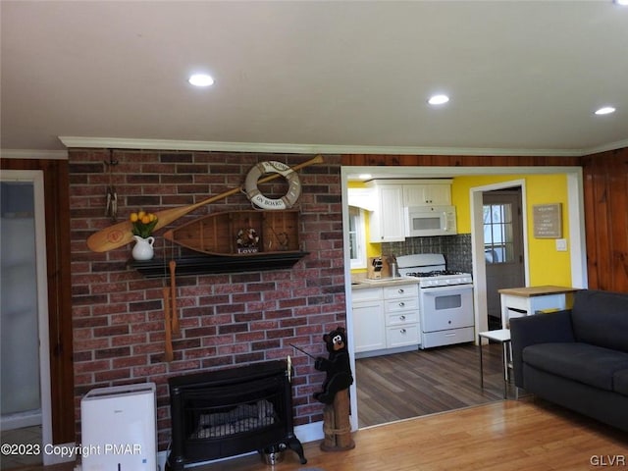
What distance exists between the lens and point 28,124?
2.42 meters

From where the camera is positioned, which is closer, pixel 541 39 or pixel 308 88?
pixel 541 39

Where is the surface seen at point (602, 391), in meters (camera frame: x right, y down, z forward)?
(2.01, 1.08, 2.98)

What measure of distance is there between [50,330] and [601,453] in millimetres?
3962

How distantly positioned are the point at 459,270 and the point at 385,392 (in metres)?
2.41

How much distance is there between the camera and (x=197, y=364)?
9.80 ft

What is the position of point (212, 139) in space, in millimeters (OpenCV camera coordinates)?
(-699, -659, 2951)

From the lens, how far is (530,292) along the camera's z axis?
4102mm

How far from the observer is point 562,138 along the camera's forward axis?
3518mm

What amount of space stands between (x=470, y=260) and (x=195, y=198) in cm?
395

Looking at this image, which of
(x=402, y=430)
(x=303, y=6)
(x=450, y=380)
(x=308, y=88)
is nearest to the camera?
(x=303, y=6)

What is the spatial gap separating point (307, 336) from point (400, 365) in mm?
2056

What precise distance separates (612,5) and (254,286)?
2497 millimetres

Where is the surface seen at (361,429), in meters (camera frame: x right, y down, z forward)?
(0.37, 1.52, 3.36)

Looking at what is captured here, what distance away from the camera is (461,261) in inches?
229

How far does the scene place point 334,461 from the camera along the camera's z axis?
290cm

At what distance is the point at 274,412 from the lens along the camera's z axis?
2.89 m

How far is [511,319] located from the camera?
3719 millimetres

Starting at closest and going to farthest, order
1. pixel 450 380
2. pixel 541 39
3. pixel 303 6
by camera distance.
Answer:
pixel 303 6 < pixel 541 39 < pixel 450 380

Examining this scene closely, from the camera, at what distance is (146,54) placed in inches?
62.4

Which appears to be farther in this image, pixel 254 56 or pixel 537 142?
pixel 537 142

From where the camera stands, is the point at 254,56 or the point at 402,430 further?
the point at 402,430

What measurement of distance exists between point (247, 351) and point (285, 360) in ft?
0.91
